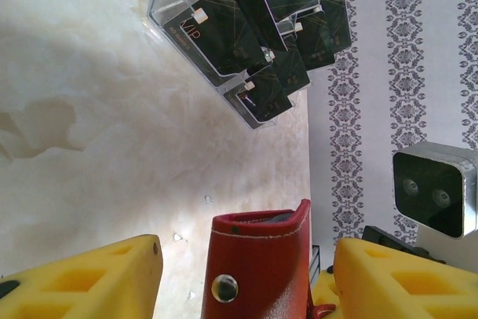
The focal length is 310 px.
Query: Which statement about distance from the camera is true: the wallet is nearer or the black VIP card at x=222, y=34 is nearer?
Result: The wallet is nearer
Query: Would the black VIP card at x=222, y=34 lead if the black VIP card at x=222, y=34 and the wallet got reeled in toward the camera together?
Result: No
Query: If the robot must leave behind whichever item appears nearer the bottom of the photo, which of the wallet or the black VIP card at x=222, y=34 does it take?
Result: The black VIP card
